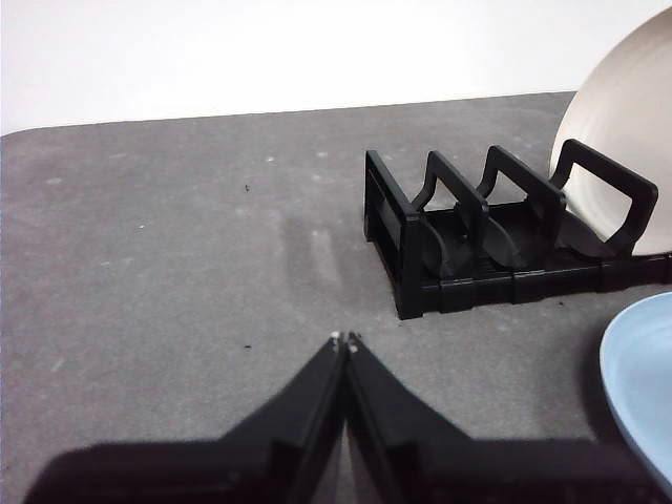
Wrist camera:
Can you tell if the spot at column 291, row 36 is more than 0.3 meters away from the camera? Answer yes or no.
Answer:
Yes
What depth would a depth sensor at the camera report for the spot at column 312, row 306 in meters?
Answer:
0.339 meters
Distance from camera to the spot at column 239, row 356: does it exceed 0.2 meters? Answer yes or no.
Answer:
Yes
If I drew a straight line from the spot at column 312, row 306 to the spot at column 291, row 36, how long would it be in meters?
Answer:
0.531 meters
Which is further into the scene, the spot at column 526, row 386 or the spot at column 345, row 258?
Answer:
The spot at column 345, row 258
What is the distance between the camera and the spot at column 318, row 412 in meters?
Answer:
0.088 meters
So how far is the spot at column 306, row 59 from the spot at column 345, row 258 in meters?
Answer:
0.469 meters
